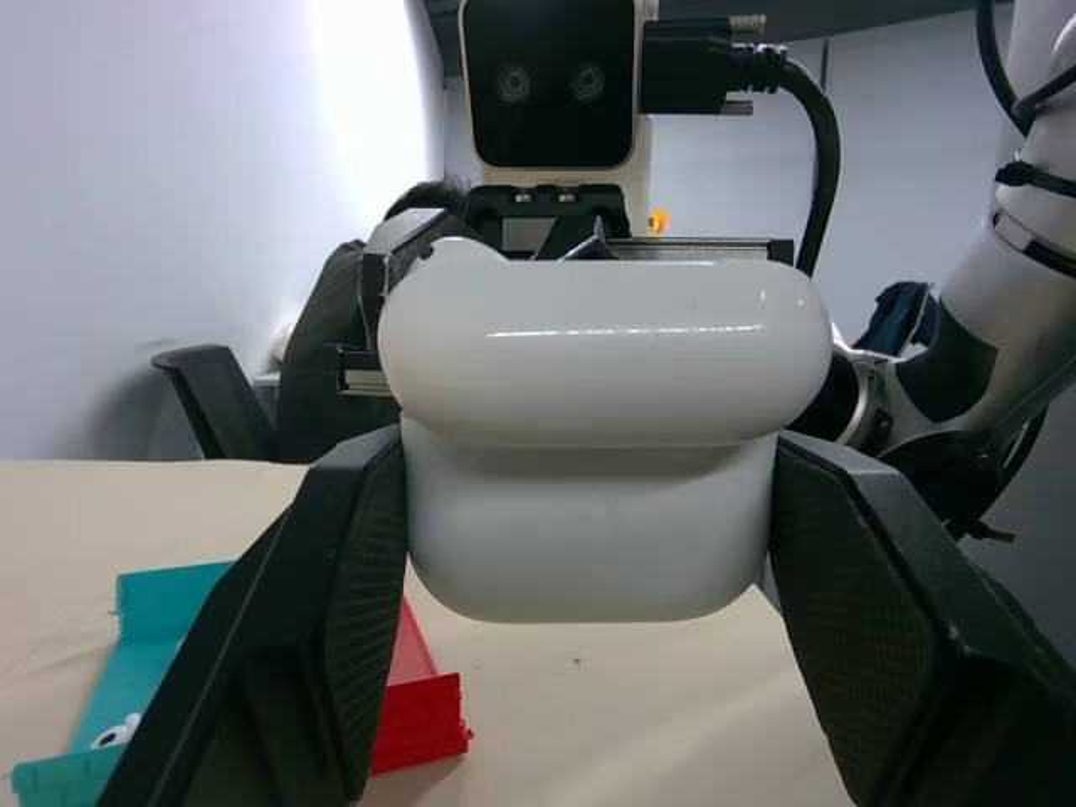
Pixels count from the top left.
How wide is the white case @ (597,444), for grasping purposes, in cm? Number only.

4.9

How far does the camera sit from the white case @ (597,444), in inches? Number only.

3.2

